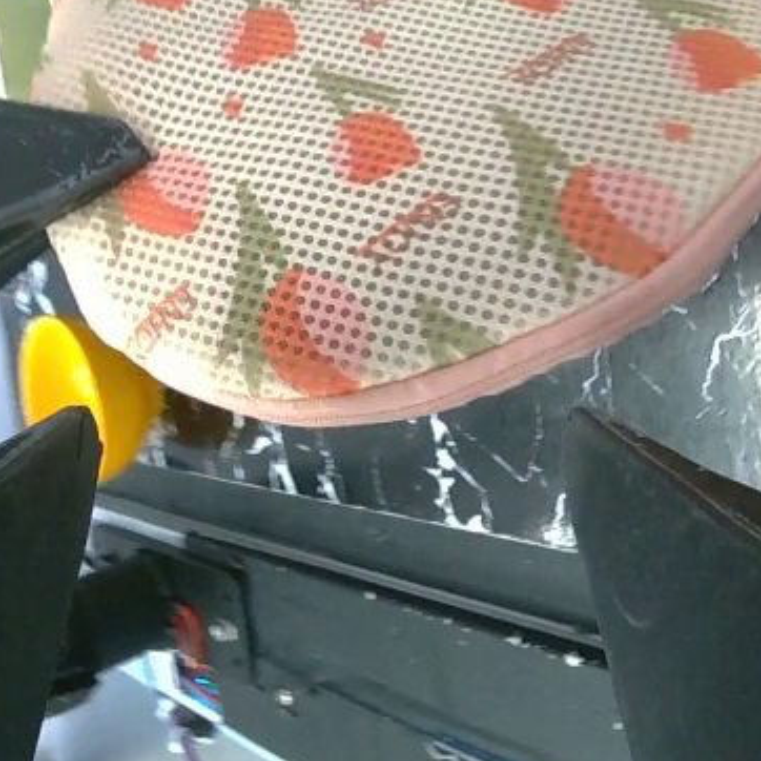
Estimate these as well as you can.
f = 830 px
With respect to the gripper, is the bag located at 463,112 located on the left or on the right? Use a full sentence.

To center on the bag located at 463,112, the arm must translate right.

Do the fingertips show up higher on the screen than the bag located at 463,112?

No.

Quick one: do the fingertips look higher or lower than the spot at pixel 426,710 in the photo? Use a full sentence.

In the photo, the fingertips appear higher than the spot at pixel 426,710.

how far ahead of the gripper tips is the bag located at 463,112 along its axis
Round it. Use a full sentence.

Depth-wise, along the approach, the bag located at 463,112 lies in front of the fingers by 7 centimetres.

